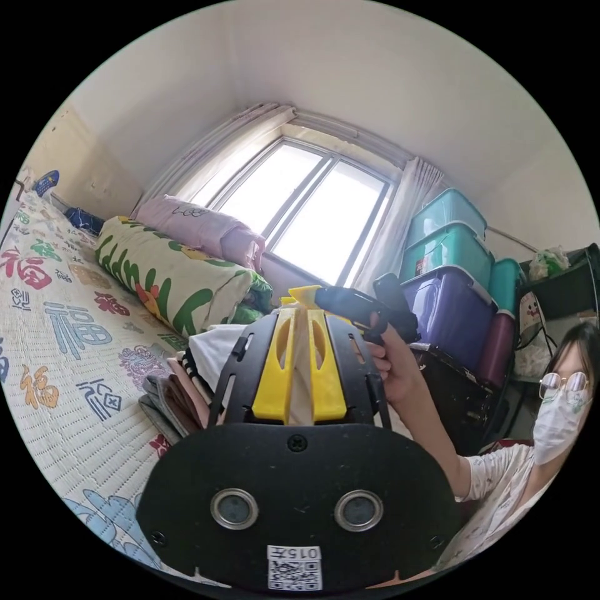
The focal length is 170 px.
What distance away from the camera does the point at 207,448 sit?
40 mm

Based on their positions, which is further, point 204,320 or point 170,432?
point 204,320

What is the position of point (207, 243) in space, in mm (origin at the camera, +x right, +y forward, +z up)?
(-363, 578, 232)

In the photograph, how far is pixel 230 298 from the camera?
1.490ft

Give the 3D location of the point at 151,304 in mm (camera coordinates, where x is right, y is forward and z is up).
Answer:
(-476, 424, 4)

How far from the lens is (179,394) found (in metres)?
0.17

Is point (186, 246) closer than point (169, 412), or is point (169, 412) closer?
point (169, 412)

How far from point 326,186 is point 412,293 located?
1.35 m

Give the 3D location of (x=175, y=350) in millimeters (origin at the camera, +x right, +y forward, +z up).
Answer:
(-327, 366, -116)

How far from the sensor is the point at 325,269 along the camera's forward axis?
138.3 cm

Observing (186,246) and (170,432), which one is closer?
(170,432)

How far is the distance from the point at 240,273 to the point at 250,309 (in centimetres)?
18.2

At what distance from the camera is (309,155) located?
5.012 ft

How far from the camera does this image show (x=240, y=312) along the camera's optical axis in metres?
0.59

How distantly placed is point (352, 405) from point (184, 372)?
0.23m

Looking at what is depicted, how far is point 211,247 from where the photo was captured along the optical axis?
0.58 m

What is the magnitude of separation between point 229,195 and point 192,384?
1.75m

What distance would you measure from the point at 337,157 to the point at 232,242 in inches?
70.88

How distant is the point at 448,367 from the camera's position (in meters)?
0.41

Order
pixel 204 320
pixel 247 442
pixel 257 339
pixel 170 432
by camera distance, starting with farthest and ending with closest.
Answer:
pixel 204 320 → pixel 170 432 → pixel 257 339 → pixel 247 442

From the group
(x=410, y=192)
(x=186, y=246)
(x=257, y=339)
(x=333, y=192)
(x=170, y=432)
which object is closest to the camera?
(x=257, y=339)

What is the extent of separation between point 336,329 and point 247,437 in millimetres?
72

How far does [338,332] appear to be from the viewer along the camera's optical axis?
9.8 centimetres
